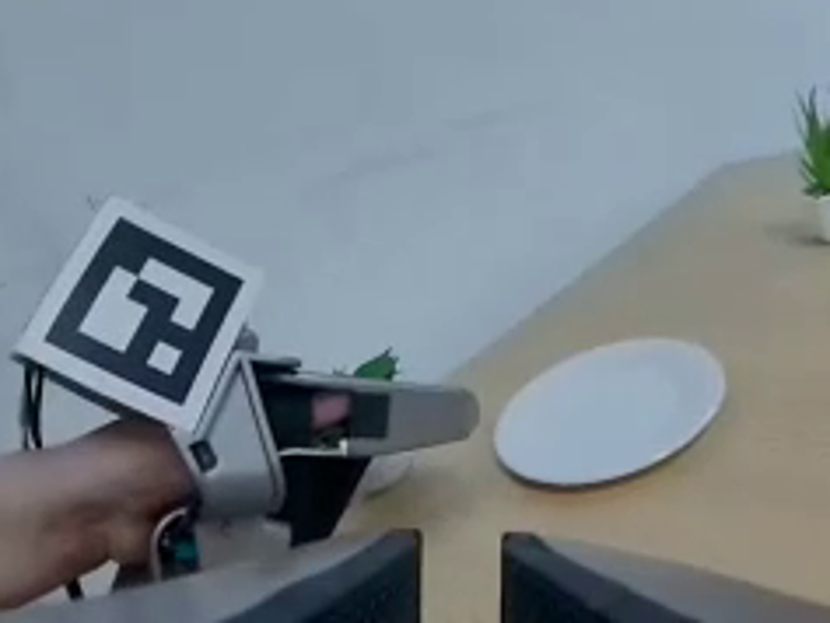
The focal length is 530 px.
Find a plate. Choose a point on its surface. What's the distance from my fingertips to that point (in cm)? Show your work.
Where the fingertips would meet: at (436, 528), depth ≈ 10.7 cm
Plate: at (604, 414), depth ≈ 33.5 cm
Ahead = object depth - fingertip depth = 33.5 - 10.7 = 22.8 cm
Right of the fingertips ≈ 9.5 cm
Down from the fingertips ≈ 3.6 cm
Distance = √(ahead² + right² + down²) = √(22.8² + 9.5² + 3.6²) = 25.0 cm
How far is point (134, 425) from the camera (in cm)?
17.4
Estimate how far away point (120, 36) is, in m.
0.40
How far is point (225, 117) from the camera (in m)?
0.45
